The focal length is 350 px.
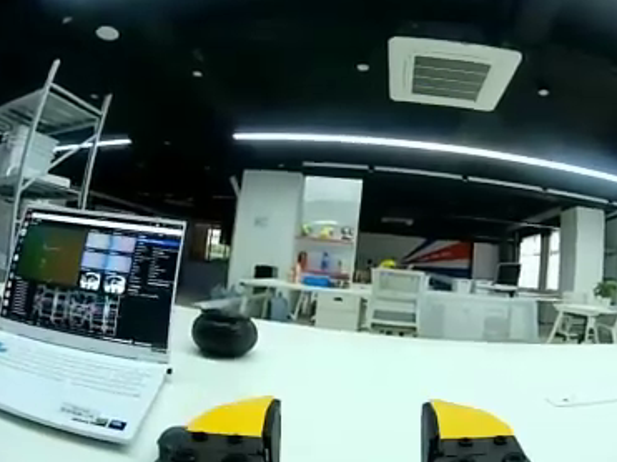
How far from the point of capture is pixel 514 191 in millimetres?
5025

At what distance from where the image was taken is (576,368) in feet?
2.052

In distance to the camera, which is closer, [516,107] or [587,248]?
[516,107]

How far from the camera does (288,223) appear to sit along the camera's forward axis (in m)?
5.291

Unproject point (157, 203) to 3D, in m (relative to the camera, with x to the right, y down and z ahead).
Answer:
(-2.437, -0.450, 5.277)

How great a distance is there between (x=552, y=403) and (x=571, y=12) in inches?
91.37

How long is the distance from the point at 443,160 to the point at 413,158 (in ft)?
1.348

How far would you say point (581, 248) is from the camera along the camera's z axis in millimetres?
4621

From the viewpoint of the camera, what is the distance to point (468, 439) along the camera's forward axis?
2.96 inches

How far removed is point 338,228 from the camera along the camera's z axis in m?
4.188

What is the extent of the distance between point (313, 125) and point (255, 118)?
670 millimetres

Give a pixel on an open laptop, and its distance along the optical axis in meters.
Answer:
[78, 316], 0.471 meters

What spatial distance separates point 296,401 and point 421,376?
291 millimetres

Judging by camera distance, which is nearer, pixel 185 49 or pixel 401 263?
pixel 185 49

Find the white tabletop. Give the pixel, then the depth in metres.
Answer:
[348,383], 0.573 metres

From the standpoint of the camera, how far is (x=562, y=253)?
500.6 centimetres

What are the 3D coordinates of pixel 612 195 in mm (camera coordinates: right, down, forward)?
(4831, -640, 4052)

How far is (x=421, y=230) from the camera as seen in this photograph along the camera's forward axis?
5.180m

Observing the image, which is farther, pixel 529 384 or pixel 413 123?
pixel 413 123
